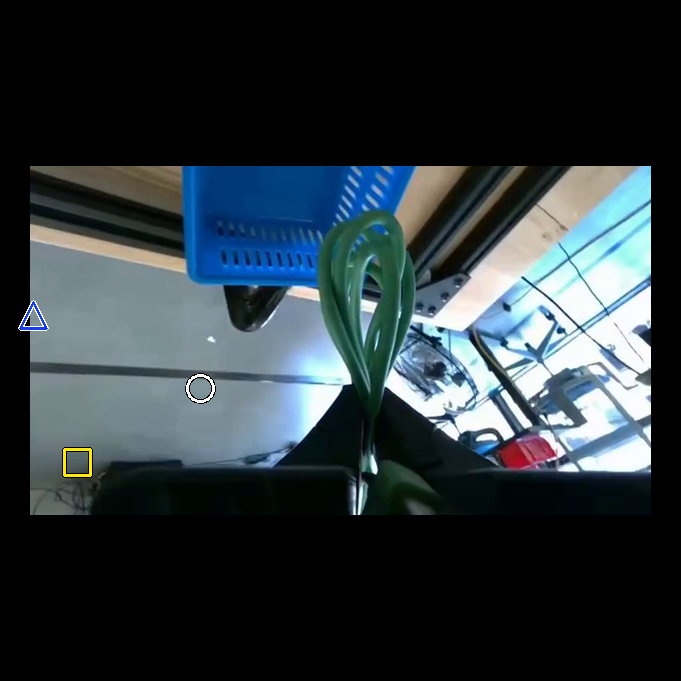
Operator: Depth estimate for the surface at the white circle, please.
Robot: About 175 cm.
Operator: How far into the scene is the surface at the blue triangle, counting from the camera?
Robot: About 113 cm.
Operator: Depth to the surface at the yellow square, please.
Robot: About 192 cm.
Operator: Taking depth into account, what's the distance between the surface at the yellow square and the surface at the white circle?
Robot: About 96 cm.
